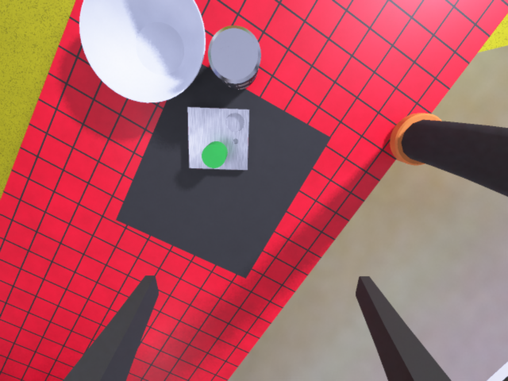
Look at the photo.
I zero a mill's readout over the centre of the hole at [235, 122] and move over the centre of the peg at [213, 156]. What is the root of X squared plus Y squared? 6.0 centimeters
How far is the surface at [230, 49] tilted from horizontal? 0°
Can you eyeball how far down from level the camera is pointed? 73°
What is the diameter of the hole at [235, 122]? 3.1 centimeters
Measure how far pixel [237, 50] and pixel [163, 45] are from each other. 17.2 centimeters
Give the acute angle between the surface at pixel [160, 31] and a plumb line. 90°
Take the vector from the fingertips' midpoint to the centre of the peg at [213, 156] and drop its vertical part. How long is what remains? 6.0 centimeters
